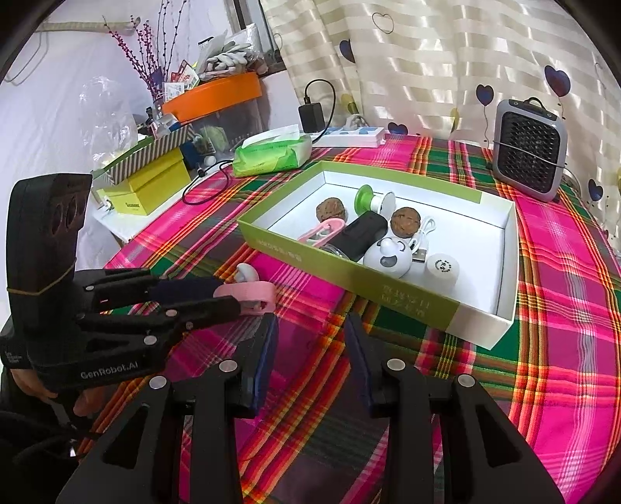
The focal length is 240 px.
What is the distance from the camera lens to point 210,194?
1.265ft

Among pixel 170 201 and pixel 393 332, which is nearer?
pixel 393 332

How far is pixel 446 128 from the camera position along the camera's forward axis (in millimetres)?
386

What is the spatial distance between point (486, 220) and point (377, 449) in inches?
9.00

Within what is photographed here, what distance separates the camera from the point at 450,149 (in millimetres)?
366

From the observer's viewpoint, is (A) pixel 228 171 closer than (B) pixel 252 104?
Yes

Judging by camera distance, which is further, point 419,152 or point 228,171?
point 228,171

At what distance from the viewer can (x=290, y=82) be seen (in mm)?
493

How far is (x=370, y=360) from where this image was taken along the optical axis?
0.08 metres

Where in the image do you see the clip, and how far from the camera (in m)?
(248, 297), 0.167 m

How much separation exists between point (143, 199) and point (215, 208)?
0.692 feet

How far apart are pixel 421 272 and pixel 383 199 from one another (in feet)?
0.25

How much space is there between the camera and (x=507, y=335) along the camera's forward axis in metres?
0.12

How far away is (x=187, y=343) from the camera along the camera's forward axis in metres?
0.17

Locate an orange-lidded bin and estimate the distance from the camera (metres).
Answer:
(217, 97), 0.422 metres

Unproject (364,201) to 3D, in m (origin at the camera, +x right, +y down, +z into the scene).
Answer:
(0.054, -0.057, 0.225)

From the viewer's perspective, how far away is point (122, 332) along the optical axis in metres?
0.10

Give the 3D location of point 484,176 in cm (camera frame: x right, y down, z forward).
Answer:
(26.8, -12.8, 27.5)

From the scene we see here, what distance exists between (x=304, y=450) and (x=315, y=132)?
1.735ft
